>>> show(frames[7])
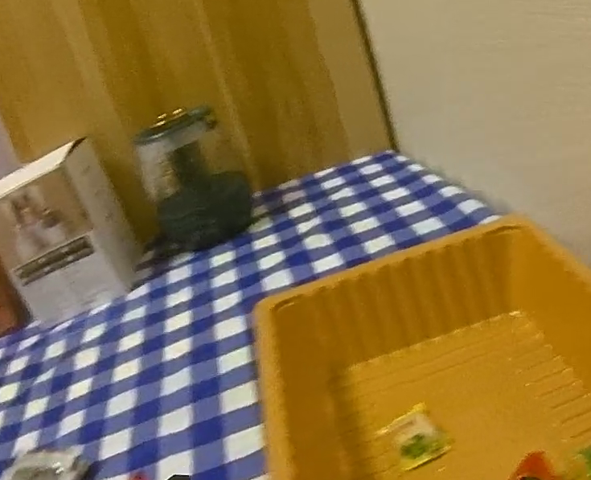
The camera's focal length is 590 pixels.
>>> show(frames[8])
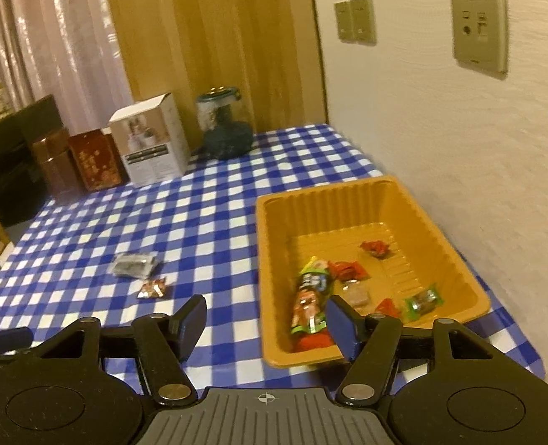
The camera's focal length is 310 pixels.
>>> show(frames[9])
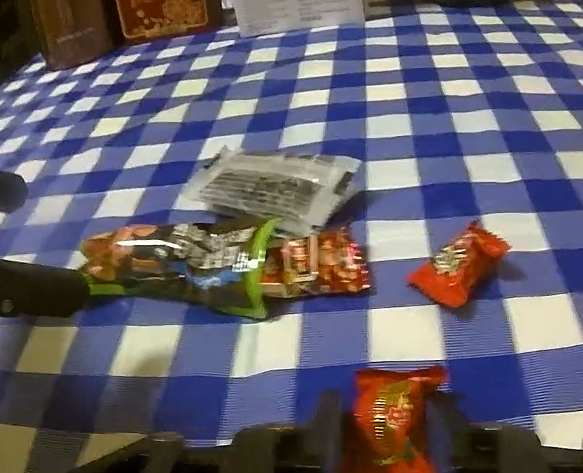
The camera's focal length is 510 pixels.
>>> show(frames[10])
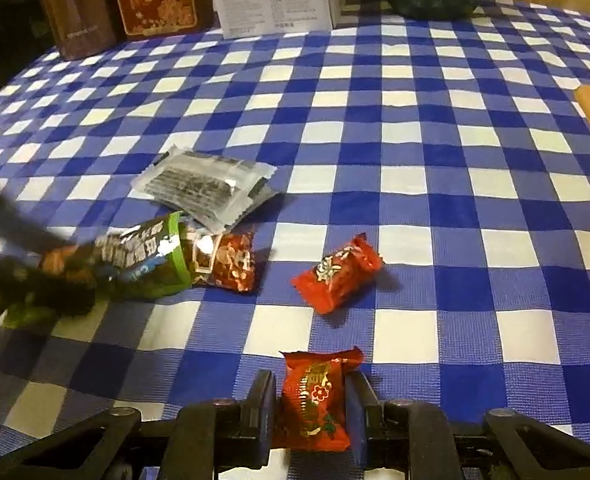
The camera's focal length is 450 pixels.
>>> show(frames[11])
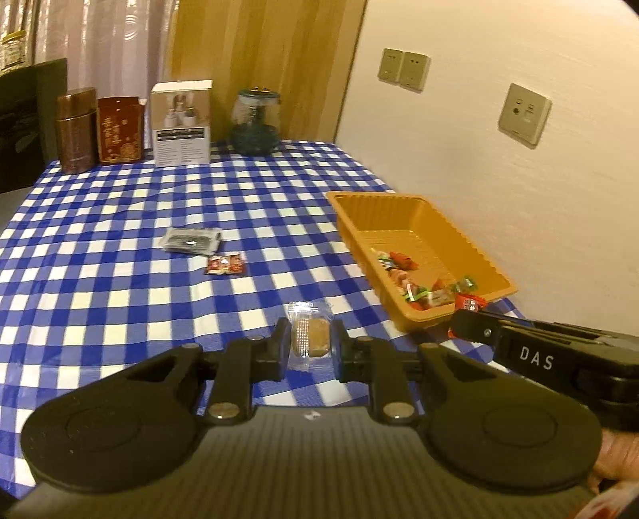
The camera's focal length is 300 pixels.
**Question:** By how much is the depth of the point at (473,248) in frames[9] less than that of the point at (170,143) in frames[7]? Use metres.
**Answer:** 0.503 m

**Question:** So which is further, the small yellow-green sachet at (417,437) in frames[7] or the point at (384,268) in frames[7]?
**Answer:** The point at (384,268) in frames[7]

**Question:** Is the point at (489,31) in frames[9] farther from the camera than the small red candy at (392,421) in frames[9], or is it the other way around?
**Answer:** The point at (489,31) in frames[9]

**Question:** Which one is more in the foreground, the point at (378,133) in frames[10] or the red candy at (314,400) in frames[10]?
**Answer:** The red candy at (314,400) in frames[10]

